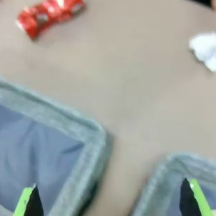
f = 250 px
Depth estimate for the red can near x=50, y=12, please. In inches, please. 16.8 in
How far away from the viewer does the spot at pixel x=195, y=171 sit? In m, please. 0.321 m
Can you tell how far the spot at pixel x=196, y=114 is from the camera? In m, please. 0.384 m
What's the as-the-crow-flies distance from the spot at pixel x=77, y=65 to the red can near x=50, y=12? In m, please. 0.112 m
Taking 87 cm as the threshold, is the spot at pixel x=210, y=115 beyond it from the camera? No
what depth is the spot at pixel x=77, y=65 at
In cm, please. 43.0 cm
